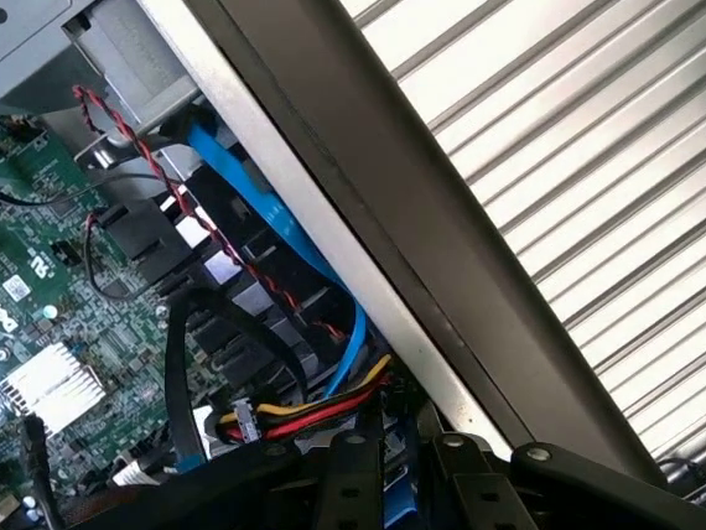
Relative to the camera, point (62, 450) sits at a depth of 0.307m.
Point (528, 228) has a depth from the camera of 0.327m.
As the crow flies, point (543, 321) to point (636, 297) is 0.223m.
